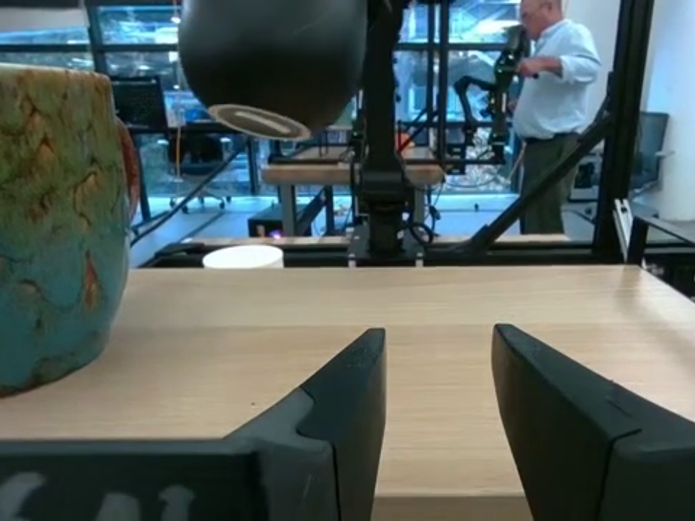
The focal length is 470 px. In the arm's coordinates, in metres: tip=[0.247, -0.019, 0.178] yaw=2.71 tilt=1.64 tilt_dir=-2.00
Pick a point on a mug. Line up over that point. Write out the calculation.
Mug: pixel (31, 151)
Spot straight below the gripper: below the picture
Gap right in the picture: about -0.128 m
Gap up in the picture: about 0.054 m
Picture right, in the arm's axes = (cos(yaw), sin(yaw)) = (cos(2.71), sin(2.71)) = (-0.908, 0.418)
Picture up, in the arm's axes = (-sin(yaw), cos(yaw)) = (-0.418, -0.908)
Move = gap right * picture right + gap up * picture up = -0.128 * (-0.908, 0.418) + 0.054 * (-0.418, -0.908) = (0.094, -0.103) m
New position = tip + move = (0.247, -0.019) + (0.094, -0.103) = (0.341, -0.122) m
Length of the move = sqrt(0.094^2 + (-0.103)^2) = 0.139 m
Lined up to begin with (within 0.02 m)? 0.139 >= 0.02, so no
